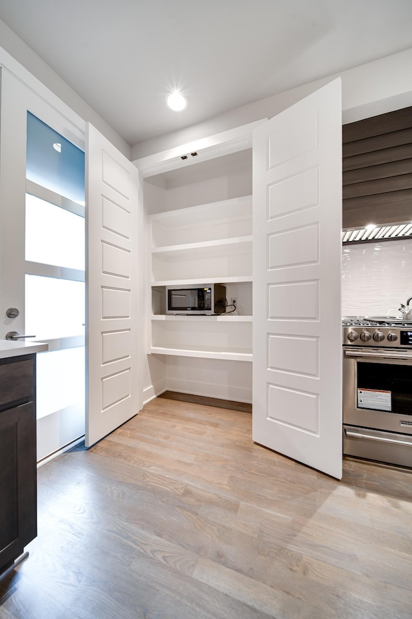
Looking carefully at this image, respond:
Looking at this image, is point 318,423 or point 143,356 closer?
point 318,423

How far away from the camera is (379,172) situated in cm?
173

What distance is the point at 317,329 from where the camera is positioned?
1.50m

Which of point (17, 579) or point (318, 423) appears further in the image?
point (318, 423)

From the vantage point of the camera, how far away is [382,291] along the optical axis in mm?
2092

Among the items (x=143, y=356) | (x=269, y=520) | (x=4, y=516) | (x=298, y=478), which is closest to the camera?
(x=4, y=516)

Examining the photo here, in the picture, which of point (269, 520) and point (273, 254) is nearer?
point (269, 520)

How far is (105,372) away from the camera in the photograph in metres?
1.90

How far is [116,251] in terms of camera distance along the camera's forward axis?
79.5 inches

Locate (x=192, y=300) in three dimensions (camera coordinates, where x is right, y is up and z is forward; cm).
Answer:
(-14, 10, 237)

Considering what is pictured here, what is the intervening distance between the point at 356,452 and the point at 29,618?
186 cm

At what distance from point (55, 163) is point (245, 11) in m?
1.56

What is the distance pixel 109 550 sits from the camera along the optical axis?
101cm

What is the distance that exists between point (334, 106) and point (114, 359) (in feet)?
7.77

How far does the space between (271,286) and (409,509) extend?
1.45m

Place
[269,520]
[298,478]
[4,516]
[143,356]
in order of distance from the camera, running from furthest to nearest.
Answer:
[143,356], [298,478], [269,520], [4,516]

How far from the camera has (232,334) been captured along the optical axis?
8.75ft

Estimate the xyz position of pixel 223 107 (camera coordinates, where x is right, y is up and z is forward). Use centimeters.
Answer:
(15, 176, 202)

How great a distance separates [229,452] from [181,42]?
2.85 m

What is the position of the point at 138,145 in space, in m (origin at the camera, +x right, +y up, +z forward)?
(-0.73, 1.75, 2.47)

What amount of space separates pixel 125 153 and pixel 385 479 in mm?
3479

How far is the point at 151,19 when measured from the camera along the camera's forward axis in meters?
1.40

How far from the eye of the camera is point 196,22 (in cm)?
142
